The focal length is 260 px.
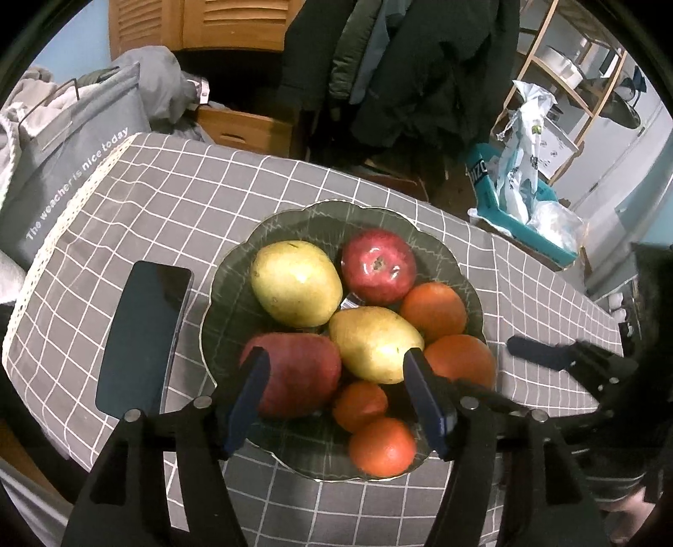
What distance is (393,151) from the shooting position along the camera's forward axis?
2.579 ft

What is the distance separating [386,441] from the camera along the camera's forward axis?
0.141 meters

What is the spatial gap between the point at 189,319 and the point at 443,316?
0.742 ft

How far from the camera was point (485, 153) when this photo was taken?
20.14 inches

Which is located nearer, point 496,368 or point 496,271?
point 496,368

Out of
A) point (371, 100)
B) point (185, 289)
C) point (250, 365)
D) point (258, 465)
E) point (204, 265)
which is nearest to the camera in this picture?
point (250, 365)

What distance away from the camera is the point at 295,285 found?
0.191 m

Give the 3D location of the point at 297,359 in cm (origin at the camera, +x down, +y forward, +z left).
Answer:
(4.8, 15.7, 2.3)

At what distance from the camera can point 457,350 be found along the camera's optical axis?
0.165 metres

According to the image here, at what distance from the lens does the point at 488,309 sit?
26.2 centimetres

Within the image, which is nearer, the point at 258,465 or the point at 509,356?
the point at 258,465

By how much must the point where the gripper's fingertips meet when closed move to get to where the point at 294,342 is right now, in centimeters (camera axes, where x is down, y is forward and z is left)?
(0.3, 3.2, 2.6)

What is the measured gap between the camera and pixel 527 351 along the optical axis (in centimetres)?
15.3

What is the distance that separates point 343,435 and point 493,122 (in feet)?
2.038

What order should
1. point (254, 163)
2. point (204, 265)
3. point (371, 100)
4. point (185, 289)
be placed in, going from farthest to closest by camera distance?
point (371, 100) > point (254, 163) > point (204, 265) > point (185, 289)

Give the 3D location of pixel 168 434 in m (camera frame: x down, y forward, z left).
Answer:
(0.049, 0.060, 0.054)

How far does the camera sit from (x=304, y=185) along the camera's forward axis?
28.8 centimetres

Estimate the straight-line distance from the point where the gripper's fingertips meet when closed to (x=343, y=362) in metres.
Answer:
0.066

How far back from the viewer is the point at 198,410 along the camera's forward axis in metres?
0.069

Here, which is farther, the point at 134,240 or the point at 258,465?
the point at 134,240

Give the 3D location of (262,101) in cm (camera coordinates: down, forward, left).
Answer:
(-56.4, 62.8, 22.2)

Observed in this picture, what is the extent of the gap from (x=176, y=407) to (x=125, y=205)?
0.796 ft

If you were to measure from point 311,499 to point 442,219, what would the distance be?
34.3 centimetres

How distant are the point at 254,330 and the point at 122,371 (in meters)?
0.137

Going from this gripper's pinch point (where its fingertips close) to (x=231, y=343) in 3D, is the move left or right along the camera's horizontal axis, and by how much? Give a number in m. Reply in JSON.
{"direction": "left", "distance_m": 0.076}

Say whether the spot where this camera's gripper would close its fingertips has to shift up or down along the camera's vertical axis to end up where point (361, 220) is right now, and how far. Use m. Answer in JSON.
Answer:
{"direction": "up", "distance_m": 0.100}

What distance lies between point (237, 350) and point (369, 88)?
18.55 inches
